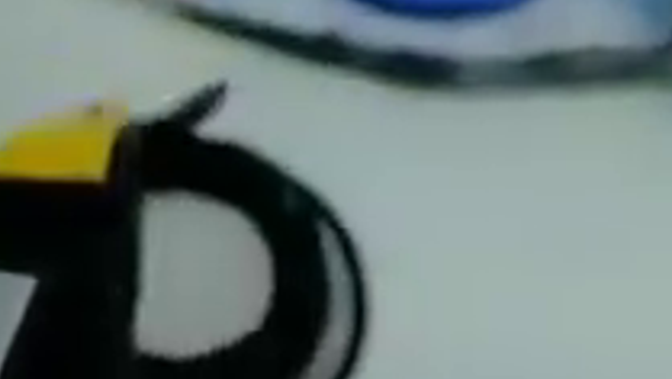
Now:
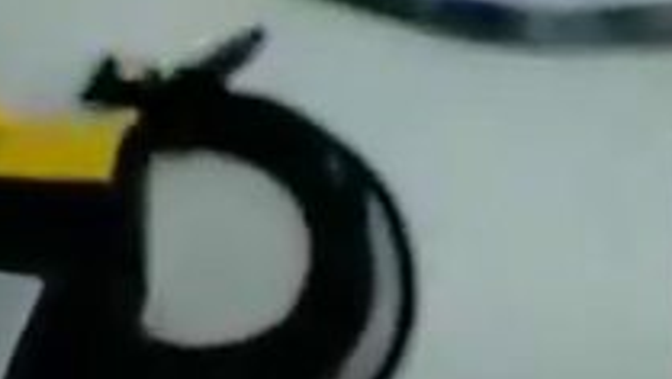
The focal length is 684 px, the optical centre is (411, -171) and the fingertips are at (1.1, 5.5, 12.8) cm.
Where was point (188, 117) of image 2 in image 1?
[162, 162]
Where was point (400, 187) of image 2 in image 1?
[352, 222]
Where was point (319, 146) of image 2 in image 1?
[278, 185]
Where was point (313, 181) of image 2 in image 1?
[274, 215]
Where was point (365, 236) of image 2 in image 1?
[321, 263]
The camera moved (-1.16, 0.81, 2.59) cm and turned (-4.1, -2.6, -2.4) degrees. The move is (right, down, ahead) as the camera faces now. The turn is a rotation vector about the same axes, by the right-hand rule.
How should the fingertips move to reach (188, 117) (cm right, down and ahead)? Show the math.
In image 1: (162, 162)
Lens distortion: too large to triangulate
Depth ≈ 17.5 cm
Right of the camera ≈ -6.4 cm
Down from the camera ≈ 8.2 cm
Offset = (right, down, depth) - fingertips = (-6.4, 8.2, 17.5) - (1.1, 5.5, 12.8) = (-7.5, 2.7, 4.7) cm
Between the fingers? no
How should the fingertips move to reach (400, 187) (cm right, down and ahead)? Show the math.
In image 1: (352, 222)
Lens distortion: too large to triangulate
Depth ≈ 16.6 cm
Right of the camera ≈ -0.3 cm
Down from the camera ≈ 9.7 cm
Offset = (right, down, depth) - fingertips = (-0.3, 9.7, 16.6) - (1.1, 5.5, 12.8) = (-1.4, 4.2, 3.8) cm
Between the fingers? no
